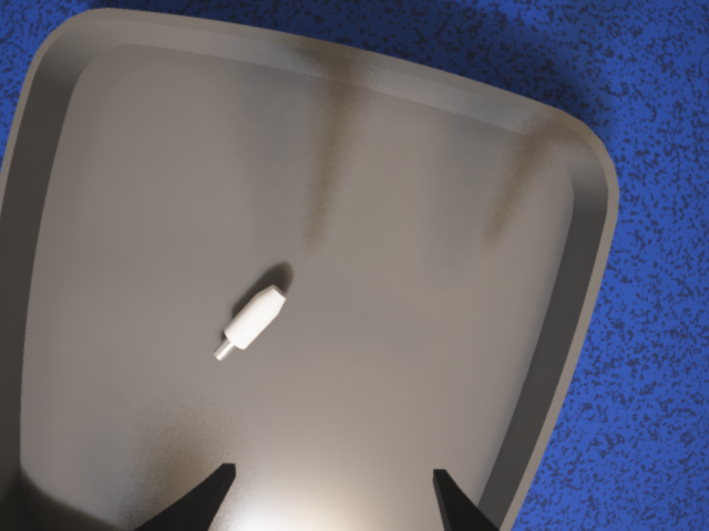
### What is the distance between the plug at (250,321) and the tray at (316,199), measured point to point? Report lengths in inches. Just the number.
2.1

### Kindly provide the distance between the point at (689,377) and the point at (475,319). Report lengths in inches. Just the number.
4.8

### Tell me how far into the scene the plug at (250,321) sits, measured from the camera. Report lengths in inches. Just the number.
7.2

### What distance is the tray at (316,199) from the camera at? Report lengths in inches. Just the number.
7.5

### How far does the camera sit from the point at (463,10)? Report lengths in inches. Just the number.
7.3

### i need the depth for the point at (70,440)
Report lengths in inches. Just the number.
7.9

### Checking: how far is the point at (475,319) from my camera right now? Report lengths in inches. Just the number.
7.6

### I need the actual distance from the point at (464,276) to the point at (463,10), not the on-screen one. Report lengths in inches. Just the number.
4.5

